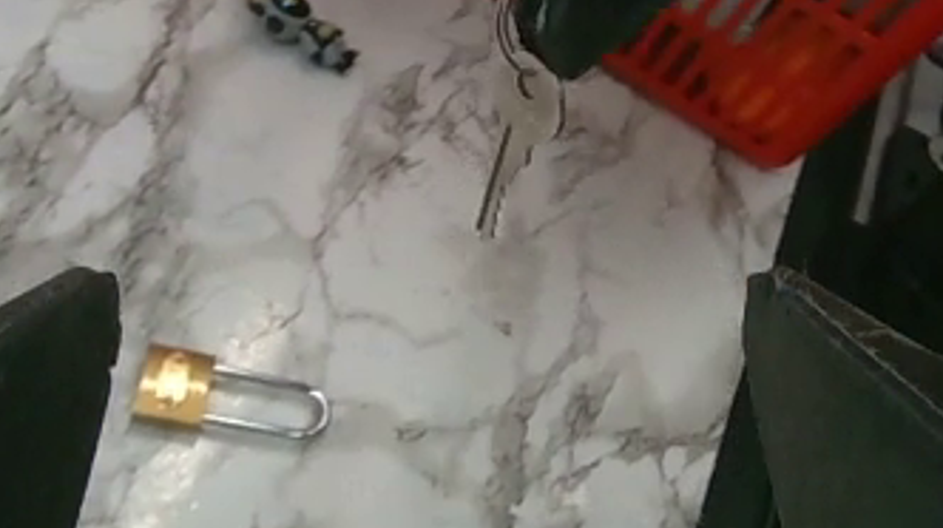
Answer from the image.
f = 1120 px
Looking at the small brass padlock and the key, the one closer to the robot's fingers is the key.
